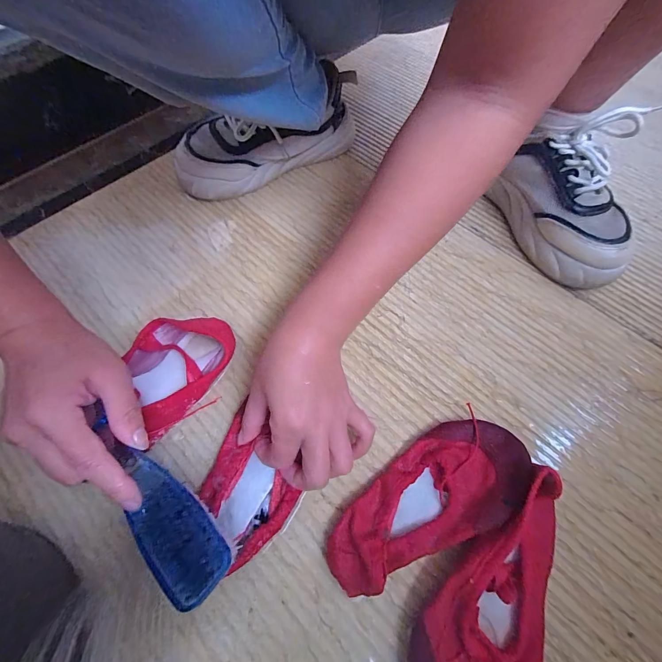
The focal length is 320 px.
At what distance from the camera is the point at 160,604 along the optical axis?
0.757 ft

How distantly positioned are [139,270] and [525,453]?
0.424m

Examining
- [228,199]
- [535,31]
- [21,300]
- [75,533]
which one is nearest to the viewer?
[535,31]

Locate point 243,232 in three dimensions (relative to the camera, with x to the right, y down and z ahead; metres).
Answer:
(-0.106, -0.120, 0.392)

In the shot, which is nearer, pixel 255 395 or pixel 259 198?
pixel 255 395

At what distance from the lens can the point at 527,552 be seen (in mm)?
237

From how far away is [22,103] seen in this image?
397 mm

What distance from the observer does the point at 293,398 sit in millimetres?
230

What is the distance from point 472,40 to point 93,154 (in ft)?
1.649

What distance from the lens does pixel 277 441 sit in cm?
23.0

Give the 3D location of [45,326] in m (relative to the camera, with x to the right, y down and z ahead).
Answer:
(-0.194, -0.003, 0.220)

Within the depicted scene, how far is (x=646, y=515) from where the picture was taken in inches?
10.25

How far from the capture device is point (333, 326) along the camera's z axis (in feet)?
0.779

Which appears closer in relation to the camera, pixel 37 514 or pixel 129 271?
pixel 37 514

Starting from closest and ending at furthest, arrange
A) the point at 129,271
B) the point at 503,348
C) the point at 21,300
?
the point at 21,300 < the point at 503,348 < the point at 129,271

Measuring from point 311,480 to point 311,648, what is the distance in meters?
0.115

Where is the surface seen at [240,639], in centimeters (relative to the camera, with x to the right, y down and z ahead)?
(-6.4, 21.6, 22.6)

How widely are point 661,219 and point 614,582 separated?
1.370 ft

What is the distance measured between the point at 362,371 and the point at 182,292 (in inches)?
8.33

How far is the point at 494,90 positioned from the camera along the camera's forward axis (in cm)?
18.6

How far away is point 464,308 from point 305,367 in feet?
0.669

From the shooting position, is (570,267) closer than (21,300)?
No

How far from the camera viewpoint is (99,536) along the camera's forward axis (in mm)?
251
